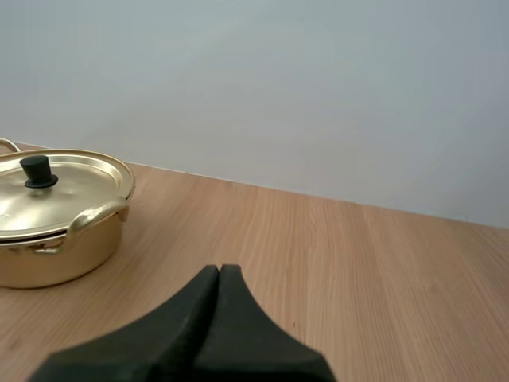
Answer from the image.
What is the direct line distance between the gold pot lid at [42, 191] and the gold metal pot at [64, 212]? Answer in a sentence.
The gold pot lid at [42, 191] and the gold metal pot at [64, 212] sit about 1.6 in from each other.
